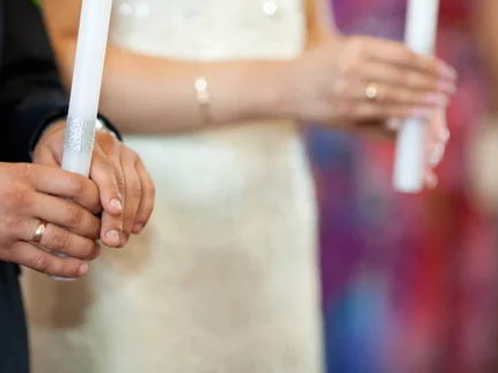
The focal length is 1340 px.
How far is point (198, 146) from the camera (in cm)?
160.8
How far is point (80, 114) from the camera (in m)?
1.11
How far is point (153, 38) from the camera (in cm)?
159.7
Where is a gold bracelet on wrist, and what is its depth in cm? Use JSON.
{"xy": [203, 99], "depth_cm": 155.6}
